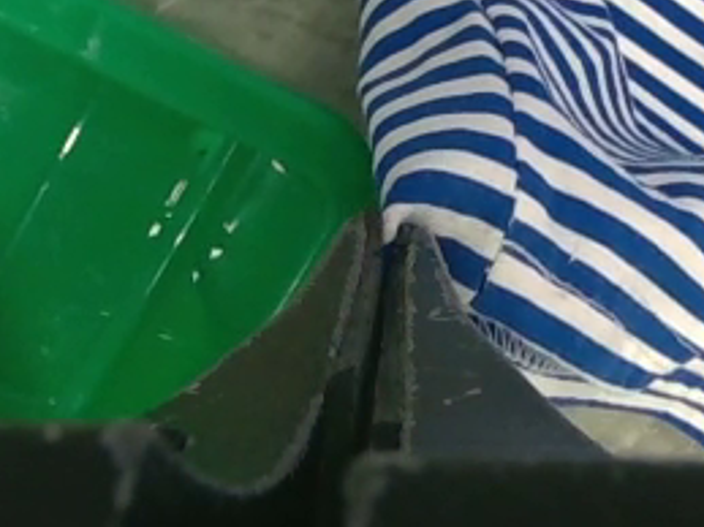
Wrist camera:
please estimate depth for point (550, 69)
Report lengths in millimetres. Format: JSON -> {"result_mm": 227}
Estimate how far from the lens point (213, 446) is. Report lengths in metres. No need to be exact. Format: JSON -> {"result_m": 0.08}
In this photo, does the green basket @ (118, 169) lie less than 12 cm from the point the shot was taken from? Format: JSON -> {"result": false}
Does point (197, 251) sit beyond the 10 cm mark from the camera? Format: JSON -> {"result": true}
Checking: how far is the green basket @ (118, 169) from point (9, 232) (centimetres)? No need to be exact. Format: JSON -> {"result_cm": 3}
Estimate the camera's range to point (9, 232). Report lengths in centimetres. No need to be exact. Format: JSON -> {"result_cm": 24}
